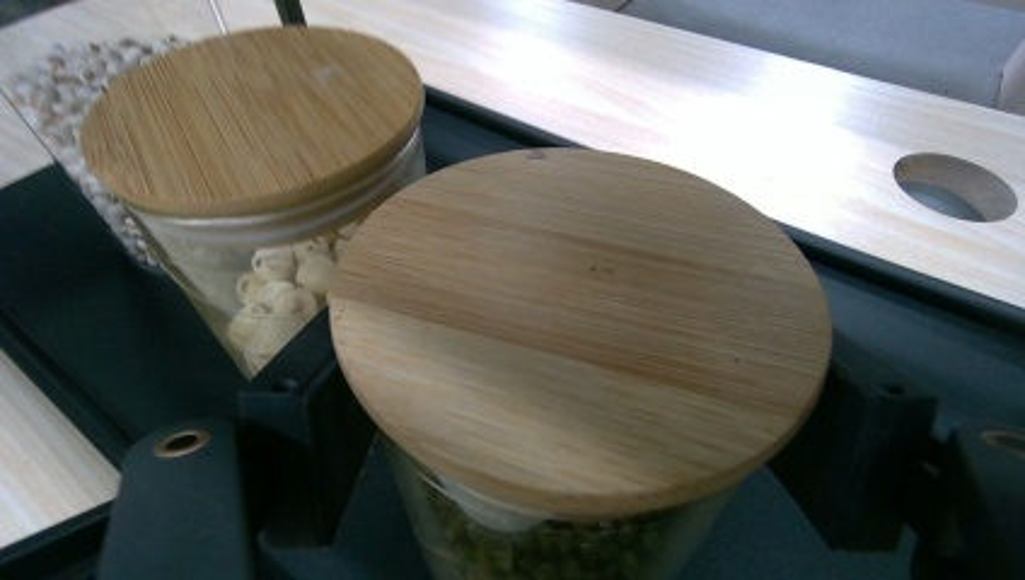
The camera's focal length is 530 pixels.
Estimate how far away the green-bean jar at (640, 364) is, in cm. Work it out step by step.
True size ~ 6.3 cm
Opposite edges: (342, 364), (827, 364)
Size in pixels = 827 - 342 = 485 px
Distance from the camera = focal length * true size / size in pixels = 530 * 6.3 / 485 = 6.9 cm
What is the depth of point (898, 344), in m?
0.230
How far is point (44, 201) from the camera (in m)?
0.305
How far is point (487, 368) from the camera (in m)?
0.068
